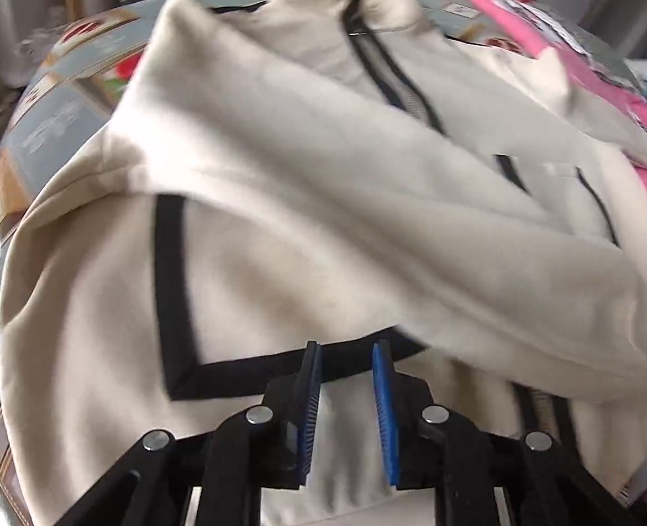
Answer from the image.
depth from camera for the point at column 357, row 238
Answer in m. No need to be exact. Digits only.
0.14
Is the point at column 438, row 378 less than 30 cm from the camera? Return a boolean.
True
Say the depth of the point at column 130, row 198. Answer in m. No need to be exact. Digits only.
0.15
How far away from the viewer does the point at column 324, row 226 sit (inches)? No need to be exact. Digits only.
5
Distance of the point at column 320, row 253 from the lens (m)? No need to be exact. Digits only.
0.14
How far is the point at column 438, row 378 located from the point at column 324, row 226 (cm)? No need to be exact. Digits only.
8
